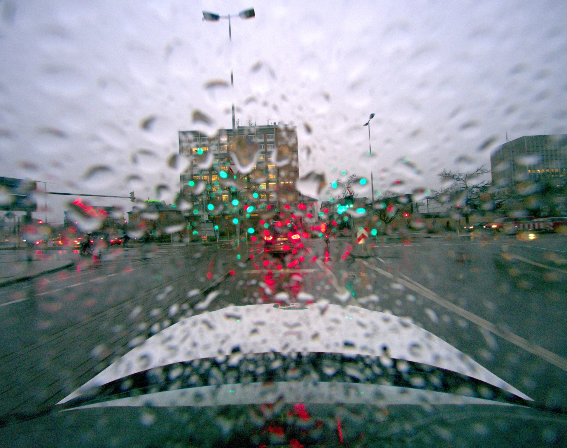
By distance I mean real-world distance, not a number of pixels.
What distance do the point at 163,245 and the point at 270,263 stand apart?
27044 millimetres

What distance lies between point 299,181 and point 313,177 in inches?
2530

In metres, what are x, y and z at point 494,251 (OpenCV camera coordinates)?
(9.60, 1.32, 9.83)

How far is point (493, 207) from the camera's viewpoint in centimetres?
3212

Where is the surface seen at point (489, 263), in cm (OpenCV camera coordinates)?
(708, 142, 745)

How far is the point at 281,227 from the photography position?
9.76 meters

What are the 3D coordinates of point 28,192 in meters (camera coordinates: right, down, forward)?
(-19.32, -2.20, 15.81)

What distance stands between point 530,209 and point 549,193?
6.43 m

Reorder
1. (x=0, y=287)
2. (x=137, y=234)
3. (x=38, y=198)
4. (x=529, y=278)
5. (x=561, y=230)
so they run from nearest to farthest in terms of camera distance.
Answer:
(x=529, y=278) < (x=0, y=287) < (x=38, y=198) < (x=561, y=230) < (x=137, y=234)

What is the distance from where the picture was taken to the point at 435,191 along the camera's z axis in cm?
4448

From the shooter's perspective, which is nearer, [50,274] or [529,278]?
[529,278]

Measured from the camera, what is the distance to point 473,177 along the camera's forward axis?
142ft

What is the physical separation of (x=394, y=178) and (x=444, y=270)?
457 cm

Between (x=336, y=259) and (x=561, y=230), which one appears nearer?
(x=336, y=259)

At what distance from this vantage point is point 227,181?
10461 mm

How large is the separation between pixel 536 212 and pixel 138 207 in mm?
92448

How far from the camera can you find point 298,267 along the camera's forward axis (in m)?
9.55

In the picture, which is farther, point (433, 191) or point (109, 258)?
point (433, 191)

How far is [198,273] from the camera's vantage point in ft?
21.7

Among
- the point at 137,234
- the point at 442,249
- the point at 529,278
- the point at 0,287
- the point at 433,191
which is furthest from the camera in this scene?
the point at 137,234

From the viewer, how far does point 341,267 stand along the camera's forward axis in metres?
10.2

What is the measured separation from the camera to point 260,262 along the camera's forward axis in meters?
9.82

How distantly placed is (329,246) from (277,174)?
4.42m
